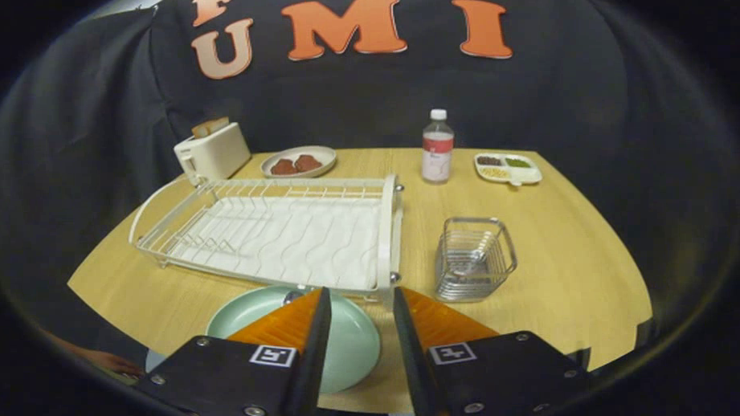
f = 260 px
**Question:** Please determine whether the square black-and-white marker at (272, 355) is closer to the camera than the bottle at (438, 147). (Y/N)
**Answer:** Y

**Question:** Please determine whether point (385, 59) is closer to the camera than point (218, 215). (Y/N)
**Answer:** N

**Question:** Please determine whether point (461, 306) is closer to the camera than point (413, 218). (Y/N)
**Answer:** Y

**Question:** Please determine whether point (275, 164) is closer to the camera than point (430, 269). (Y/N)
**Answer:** N

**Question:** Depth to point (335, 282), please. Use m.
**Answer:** 0.347 metres

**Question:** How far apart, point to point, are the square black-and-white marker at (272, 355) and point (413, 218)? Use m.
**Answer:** 0.412 metres

